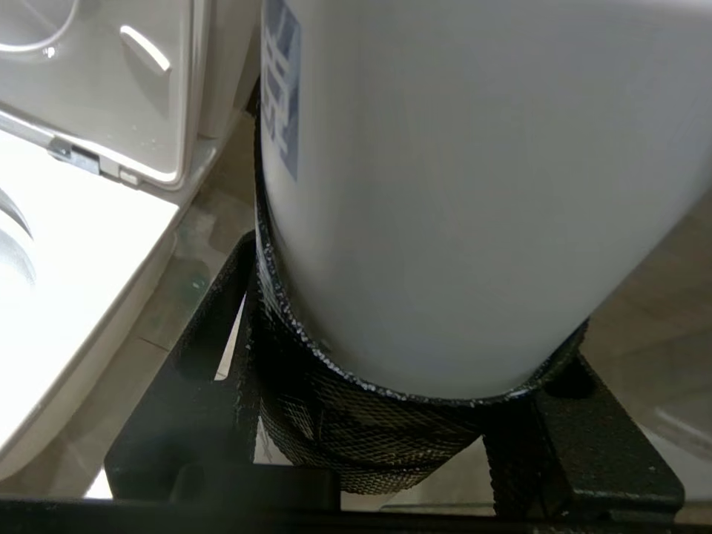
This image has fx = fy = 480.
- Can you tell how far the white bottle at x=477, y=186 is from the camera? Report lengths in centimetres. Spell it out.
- five centimetres
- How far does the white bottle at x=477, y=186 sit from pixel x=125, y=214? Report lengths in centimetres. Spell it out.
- fifty-one centimetres
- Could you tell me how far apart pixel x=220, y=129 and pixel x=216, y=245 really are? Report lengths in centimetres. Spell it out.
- fifty centimetres
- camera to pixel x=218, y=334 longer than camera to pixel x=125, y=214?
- no
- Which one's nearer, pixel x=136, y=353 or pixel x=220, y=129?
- pixel x=220, y=129
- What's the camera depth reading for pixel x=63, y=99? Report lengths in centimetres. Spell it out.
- forty-two centimetres
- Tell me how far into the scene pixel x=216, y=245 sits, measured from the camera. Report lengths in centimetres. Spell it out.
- ninety-six centimetres
